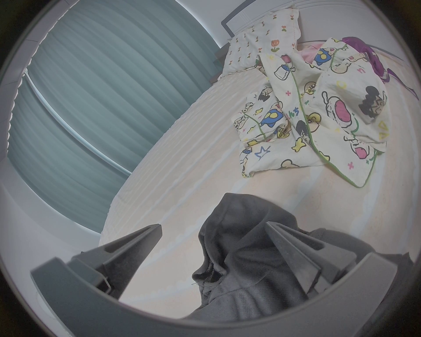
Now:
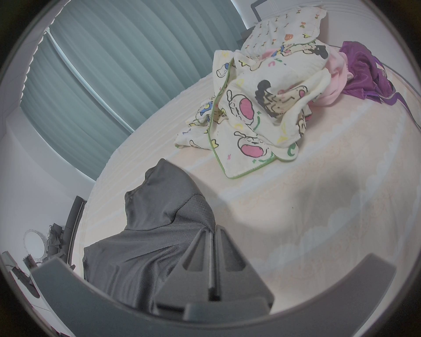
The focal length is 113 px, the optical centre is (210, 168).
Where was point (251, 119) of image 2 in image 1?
[349, 121]
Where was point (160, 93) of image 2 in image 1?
[151, 128]
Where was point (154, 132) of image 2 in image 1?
[169, 168]
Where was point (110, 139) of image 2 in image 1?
[106, 186]
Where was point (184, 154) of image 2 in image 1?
[268, 183]
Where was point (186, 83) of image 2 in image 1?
[175, 112]
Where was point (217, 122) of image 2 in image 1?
[310, 130]
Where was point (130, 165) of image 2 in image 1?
[150, 216]
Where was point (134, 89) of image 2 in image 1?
[123, 129]
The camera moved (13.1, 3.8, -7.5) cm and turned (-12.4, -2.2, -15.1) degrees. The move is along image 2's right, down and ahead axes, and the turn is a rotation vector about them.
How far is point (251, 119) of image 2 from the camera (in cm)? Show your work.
In image 1: (349, 121)
Lens distortion: too large to triangulate
Estimated depth ≈ 13.1 cm
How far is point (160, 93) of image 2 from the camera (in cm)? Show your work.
In image 1: (151, 128)
Lens distortion: too large to triangulate
Estimated depth ≈ 106.8 cm
